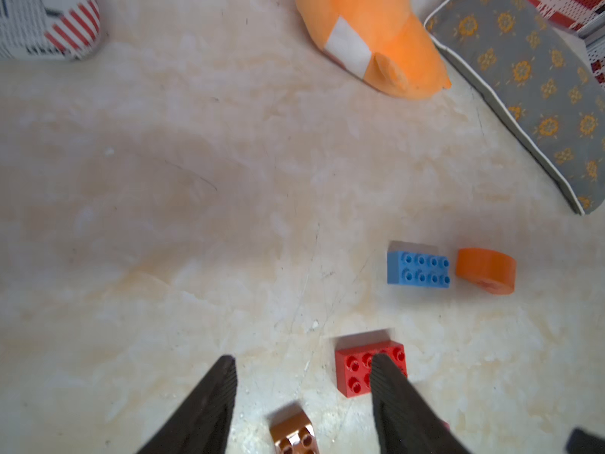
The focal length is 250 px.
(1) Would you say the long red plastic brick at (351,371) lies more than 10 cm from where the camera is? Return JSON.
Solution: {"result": true}
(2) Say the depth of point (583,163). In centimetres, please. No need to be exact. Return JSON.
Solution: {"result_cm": 36}
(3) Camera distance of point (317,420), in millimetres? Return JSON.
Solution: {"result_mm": 224}
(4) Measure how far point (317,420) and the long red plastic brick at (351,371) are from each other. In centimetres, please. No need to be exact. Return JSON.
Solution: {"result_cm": 5}
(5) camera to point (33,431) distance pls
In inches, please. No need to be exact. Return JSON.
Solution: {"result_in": 6}
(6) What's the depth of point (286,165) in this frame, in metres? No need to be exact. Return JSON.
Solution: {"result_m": 0.25}
